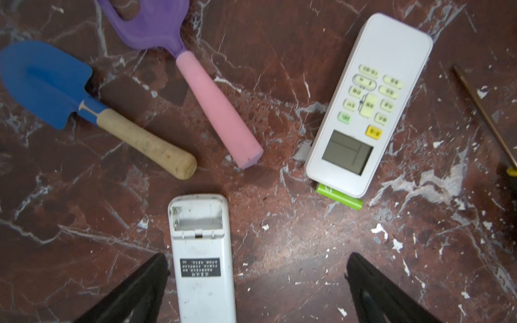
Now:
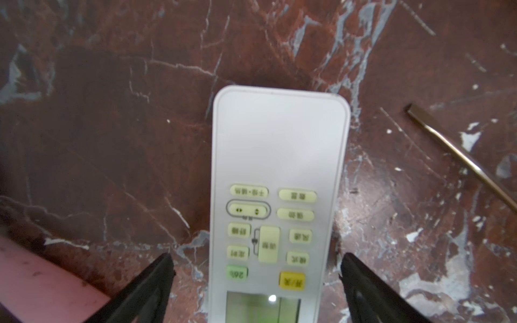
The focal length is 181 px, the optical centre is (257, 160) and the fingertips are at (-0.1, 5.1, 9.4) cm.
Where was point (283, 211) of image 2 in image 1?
[383, 88]
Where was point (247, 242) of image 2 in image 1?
[358, 101]
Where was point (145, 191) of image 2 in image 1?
[292, 66]
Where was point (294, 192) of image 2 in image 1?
[393, 78]
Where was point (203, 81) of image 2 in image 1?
[351, 15]
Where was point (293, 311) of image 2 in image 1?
[364, 156]
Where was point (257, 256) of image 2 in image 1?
[360, 111]
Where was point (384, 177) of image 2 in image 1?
[430, 102]
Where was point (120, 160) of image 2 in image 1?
[286, 42]
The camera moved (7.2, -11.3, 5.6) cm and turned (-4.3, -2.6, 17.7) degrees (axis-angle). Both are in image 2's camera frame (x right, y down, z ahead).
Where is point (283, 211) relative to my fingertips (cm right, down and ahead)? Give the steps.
Match in image 1: (383, 88)
Lens distortion: small
With the camera's turn undone = (383, 88) rotated by (4.3, 2.6, -17.7) degrees = (369, 30)
Disparity in y = 30 − 211 = -181 px
Pixels from centre = 30 − 160 = -130 px
Depth = (focal length × move down − pixels from centre × move ahead) ÷ disparity = (181 × (-11.3) − (-130) × 5.6) ÷ (-181) = (-2045.3 − (-728)) ÷ (-181) = -1317.3 ÷ (-181) = 7.3 cm
Right of the camera ≈ 1.1 cm
Down from the camera ≈ 1.9 cm
Offset = (right, down, depth) − fingertips = (1.1, 1.9, 7.3) − (-0.1, 5.1, 9.4) = (1.2, -3.2, -2.1) cm
If I closed now, would that point be between the fingertips? no
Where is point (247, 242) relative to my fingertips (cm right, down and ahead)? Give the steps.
Match in image 1: (358, 101)
Lens distortion: small
With the camera's turn undone = (358, 101) rotated by (4.3, 2.6, -17.7) degrees = (346, 53)
Disparity in y = 53 − 242 = -189 px
Pixels from centre = 53 − 160 = -107 px
Depth = (focal length × move down − pixels from centre × move ahead) ÷ disparity = (181 × (-11.3) − (-107) × 5.6) ÷ (-189) = (-2045.3 − (-599.2)) ÷ (-189) = -1446.1 ÷ (-189) = 7.7 cm
Right of the camera ≈ -0.4 cm
Down from the camera ≈ 3.2 cm
Offset = (right, down, depth) − fingertips = (-0.4, 3.2, 7.7) − (-0.1, 5.1, 9.4) = (-0.3, -1.9, -1.7) cm
If I closed now, would that point be between the fingertips? no
